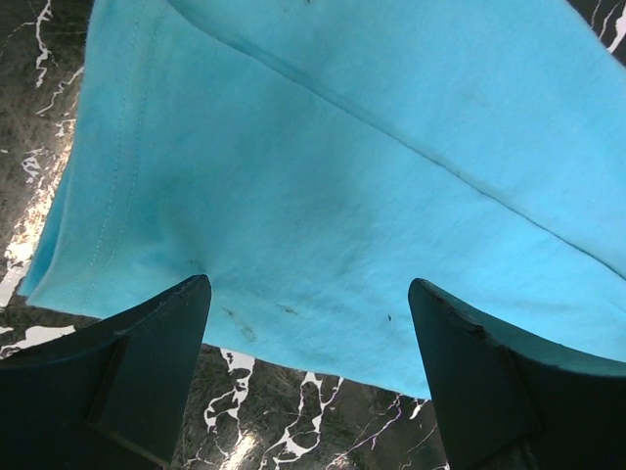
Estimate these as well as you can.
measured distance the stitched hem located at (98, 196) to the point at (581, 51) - 0.228 m
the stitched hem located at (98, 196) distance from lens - 0.138 m
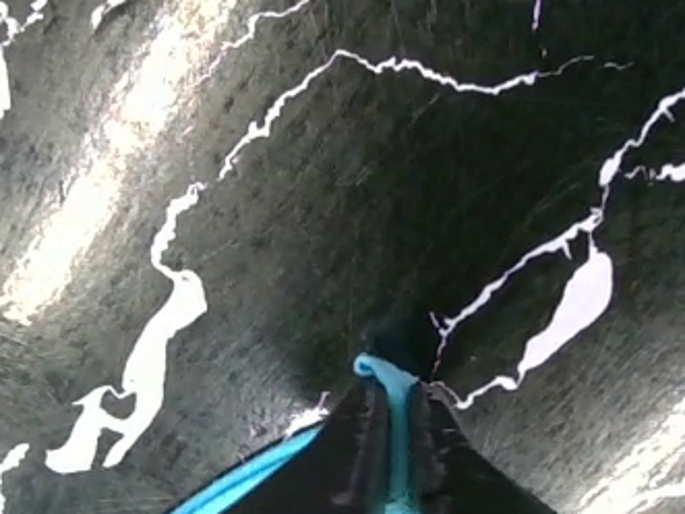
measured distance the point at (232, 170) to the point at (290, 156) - 0.010 m
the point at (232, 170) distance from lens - 0.141 m
